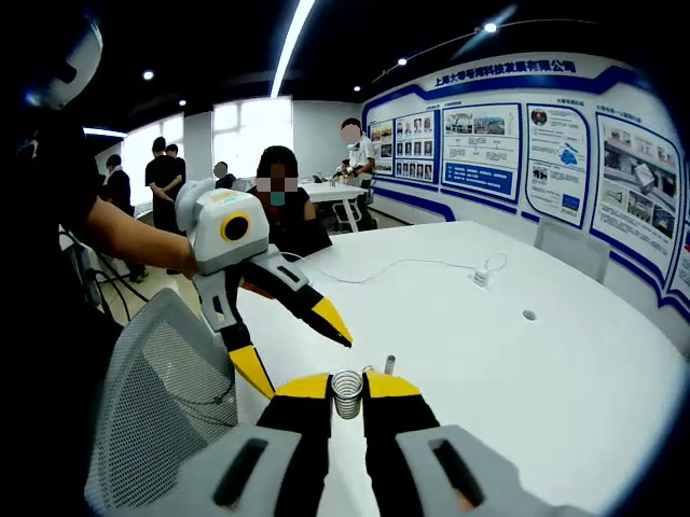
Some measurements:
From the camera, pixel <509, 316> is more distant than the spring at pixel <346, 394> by one foot.
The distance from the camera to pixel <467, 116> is six feet.
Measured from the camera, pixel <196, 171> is eleven feet away.
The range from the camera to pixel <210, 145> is eleven feet.
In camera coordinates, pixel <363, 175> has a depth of nine feet.
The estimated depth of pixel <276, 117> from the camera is twelve feet.
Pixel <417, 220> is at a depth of eleven feet.
